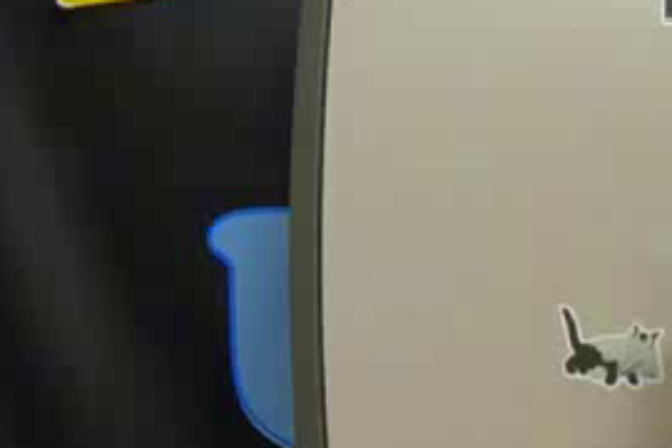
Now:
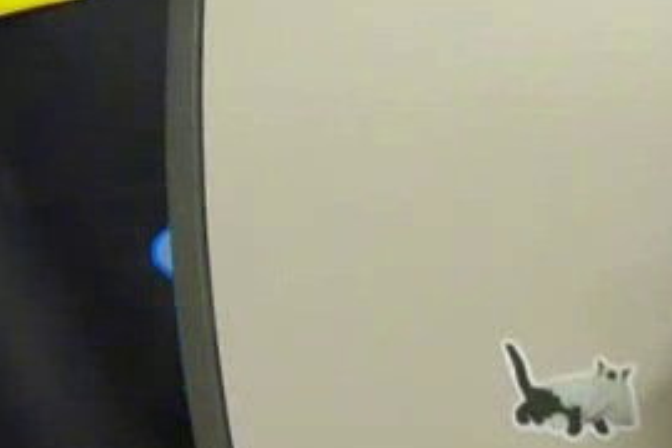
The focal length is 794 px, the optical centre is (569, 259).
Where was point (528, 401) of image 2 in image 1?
[576, 355]
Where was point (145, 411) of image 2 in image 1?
[185, 385]
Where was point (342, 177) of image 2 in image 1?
[438, 172]
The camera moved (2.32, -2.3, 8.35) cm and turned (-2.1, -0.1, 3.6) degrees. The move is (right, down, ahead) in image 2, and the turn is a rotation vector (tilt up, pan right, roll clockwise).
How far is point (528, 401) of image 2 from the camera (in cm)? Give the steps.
Same point in image 1: (576, 355)
Lens distortion: too large to triangulate
Depth by eye ≈ 31.4 cm
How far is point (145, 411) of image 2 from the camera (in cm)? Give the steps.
Same point in image 1: (185, 385)
Lens distortion: too large to triangulate
Depth by eye ≈ 73.5 cm
